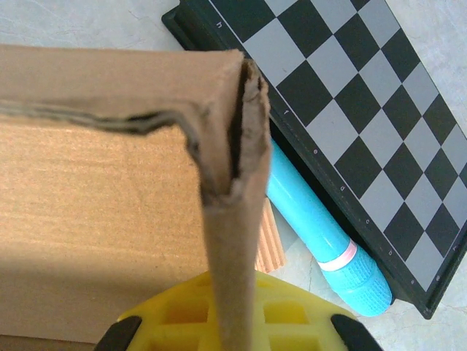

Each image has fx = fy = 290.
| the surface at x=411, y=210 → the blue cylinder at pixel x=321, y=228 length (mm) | 102 |
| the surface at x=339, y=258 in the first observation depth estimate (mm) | 238 |
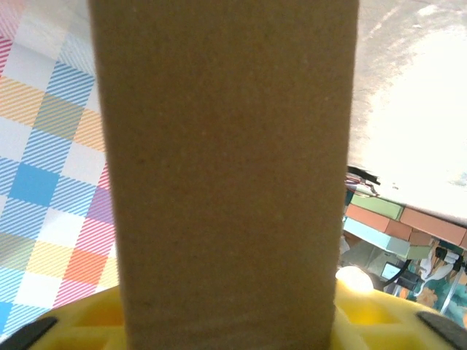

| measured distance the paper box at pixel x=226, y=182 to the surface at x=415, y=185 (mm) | 423 |
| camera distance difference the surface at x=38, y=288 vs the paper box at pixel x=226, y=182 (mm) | 668 |
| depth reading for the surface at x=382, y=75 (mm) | 132 |
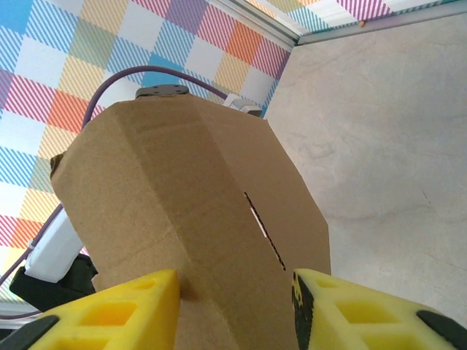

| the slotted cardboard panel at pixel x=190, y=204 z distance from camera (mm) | 104 |
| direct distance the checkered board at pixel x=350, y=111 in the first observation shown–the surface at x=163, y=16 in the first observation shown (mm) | 173 |
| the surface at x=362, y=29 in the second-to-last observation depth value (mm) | 104 |
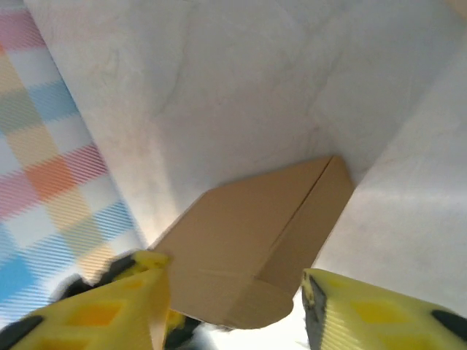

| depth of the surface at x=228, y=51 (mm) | 298 |
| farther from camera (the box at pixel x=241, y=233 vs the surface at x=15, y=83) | surface at x=15, y=83 |
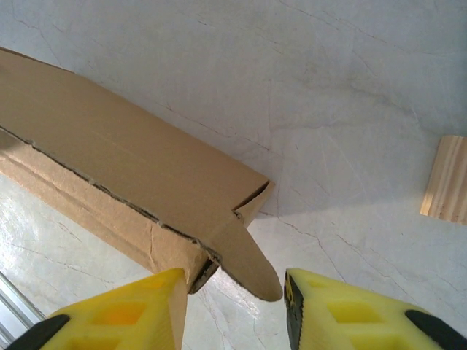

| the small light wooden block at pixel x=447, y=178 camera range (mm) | 201 |
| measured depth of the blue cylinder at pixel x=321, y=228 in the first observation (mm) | 235 |
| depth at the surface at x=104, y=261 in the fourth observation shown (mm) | 788 |
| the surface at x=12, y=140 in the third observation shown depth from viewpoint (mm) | 676 |
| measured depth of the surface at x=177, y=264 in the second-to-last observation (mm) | 266 |
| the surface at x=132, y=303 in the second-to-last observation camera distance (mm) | 68 |
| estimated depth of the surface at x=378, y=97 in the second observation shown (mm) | 158 |
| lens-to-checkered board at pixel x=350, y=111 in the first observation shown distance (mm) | 245 |
